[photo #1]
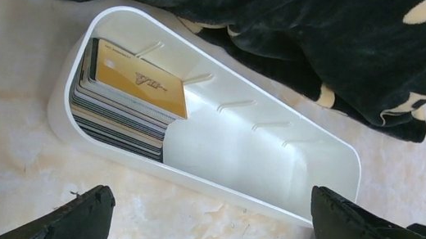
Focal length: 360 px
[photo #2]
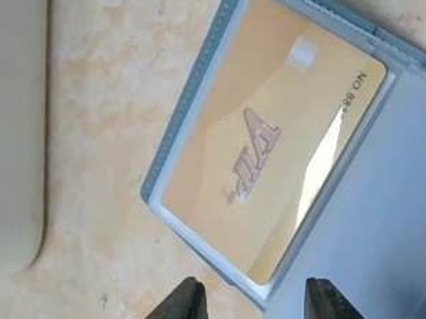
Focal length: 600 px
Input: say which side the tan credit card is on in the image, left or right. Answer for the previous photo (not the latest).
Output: Left
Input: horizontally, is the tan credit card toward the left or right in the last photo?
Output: Right
